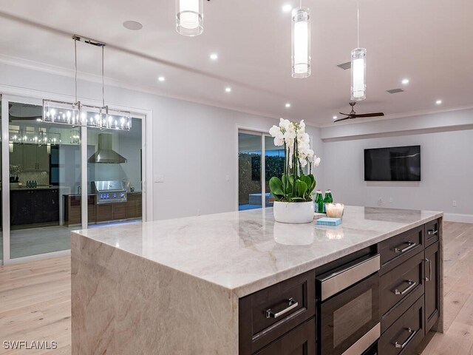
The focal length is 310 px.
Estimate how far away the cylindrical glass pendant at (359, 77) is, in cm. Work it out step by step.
Edges: (358, 47), (358, 101)
Actual size ≈ 33.8 cm
Size in the image = 101 − 47 = 54 px
Depth = focal length × actual size ÷ size in the image = 310 × 33.8 ÷ 54 = 194.0 cm
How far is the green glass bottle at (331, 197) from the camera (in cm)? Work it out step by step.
Edges: (329, 189), (329, 203)
Actual size ≈ 10.2 cm
Size in the image = 203 − 189 = 14 px
Depth = focal length × actual size ÷ size in the image = 310 × 10.2 ÷ 14 = 225.9 cm
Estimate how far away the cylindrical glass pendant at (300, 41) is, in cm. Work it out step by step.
Edges: (300, 4), (299, 78)
Actual size ≈ 36.8 cm
Size in the image = √((300 − 299)² + (78 − 4)²) = 74 px
Depth = focal length × actual size ÷ size in the image = 310 × 36.8 ÷ 74 = 154.2 cm
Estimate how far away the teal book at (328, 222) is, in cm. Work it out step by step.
Edges: (316, 220), (341, 222)
Actual size ≈ 14.3 cm
Size in the image = √((341 − 316)² + (222 − 220)²) = 25 px
Depth = focal length × actual size ÷ size in the image = 310 × 14.3 ÷ 25 = 177.3 cm
